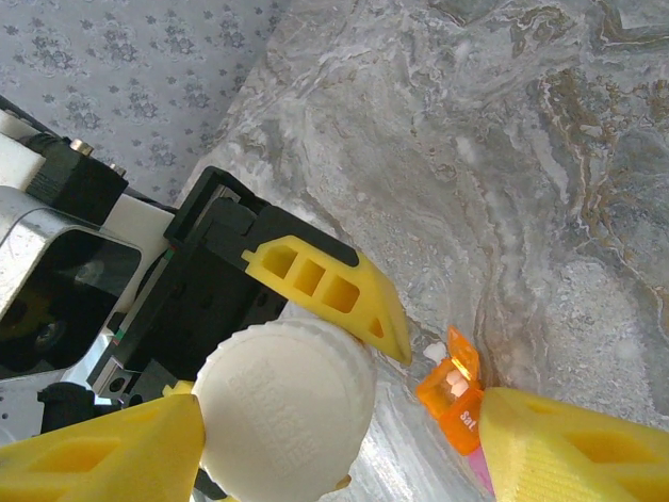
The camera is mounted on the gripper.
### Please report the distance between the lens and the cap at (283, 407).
3.6 in

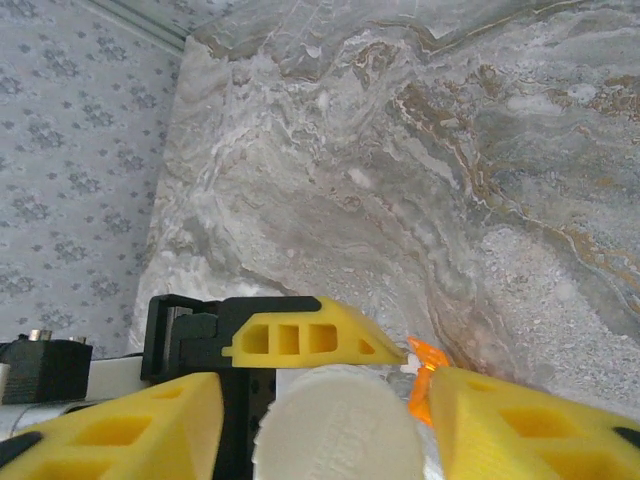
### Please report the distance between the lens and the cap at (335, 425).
3.6 in

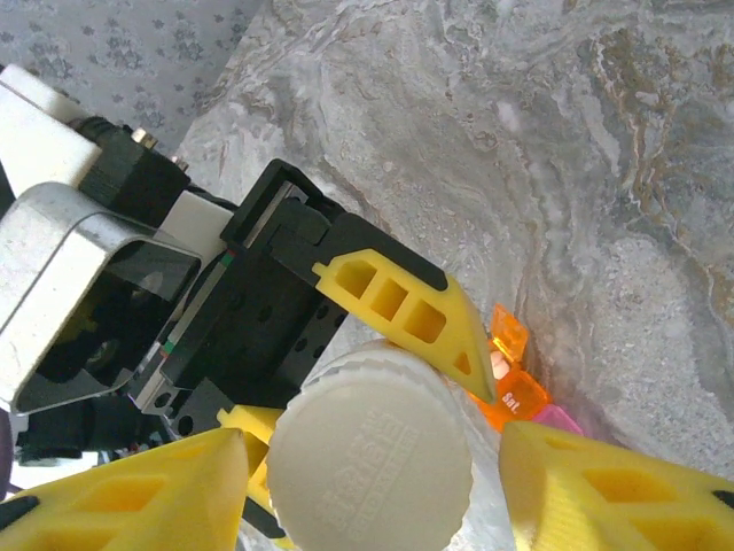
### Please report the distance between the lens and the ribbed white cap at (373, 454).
3.3 in

